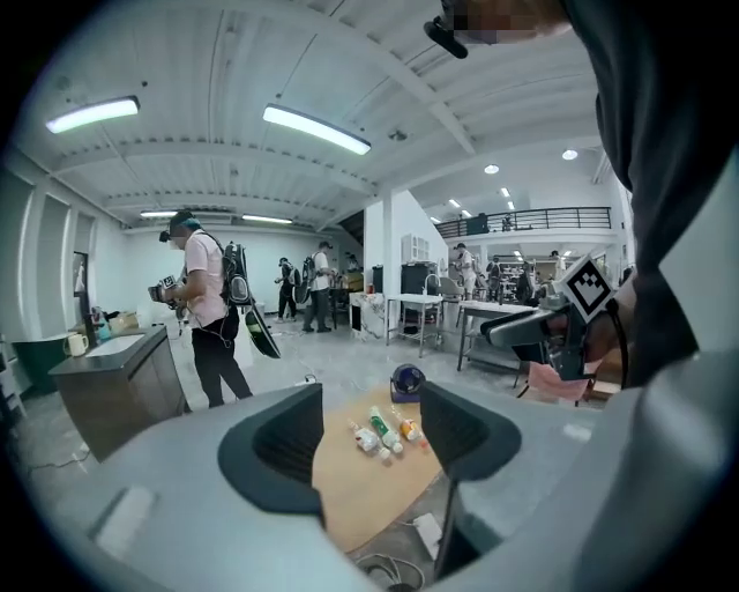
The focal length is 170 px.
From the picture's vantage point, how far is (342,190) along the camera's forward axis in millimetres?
3228

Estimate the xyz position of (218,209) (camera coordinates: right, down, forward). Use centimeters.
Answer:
(-368.8, -217.3, 310.5)

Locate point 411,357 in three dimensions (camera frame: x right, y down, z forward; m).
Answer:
(0.535, 0.789, 2.290)

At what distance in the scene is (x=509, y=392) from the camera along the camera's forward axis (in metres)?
1.32

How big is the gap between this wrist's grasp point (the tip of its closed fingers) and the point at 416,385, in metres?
0.77

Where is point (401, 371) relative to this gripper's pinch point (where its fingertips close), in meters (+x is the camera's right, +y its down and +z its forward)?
(0.127, 0.284, 0.673)

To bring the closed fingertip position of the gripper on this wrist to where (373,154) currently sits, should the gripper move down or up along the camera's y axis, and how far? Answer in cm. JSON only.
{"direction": "up", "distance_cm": 219.4}

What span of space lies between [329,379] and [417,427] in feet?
4.36

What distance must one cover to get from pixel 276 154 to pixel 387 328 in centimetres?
313.2

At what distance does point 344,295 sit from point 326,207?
232.5 cm

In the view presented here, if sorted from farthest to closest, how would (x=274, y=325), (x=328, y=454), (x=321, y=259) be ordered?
(x=274, y=325)
(x=321, y=259)
(x=328, y=454)

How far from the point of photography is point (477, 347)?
2045 mm

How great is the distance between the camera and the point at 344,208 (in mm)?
3853

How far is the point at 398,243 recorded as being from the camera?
3.04m

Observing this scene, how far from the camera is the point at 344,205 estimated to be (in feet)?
12.58

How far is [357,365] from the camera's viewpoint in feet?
6.75

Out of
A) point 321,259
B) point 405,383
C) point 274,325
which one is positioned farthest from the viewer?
point 274,325

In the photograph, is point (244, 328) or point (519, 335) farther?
point (244, 328)

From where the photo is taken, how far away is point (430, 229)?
5.14 m

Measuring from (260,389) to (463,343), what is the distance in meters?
2.20

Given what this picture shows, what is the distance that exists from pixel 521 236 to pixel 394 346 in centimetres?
653.7

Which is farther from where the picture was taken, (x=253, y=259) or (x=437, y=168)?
(x=253, y=259)

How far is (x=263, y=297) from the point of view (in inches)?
178.38

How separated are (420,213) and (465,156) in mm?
3080

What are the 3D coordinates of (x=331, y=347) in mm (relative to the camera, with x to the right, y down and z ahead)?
(-634, 741, 2644)

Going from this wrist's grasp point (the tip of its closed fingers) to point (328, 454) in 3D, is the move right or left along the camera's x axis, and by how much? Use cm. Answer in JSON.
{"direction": "left", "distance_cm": 16.1}

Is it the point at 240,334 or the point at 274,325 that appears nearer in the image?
the point at 240,334
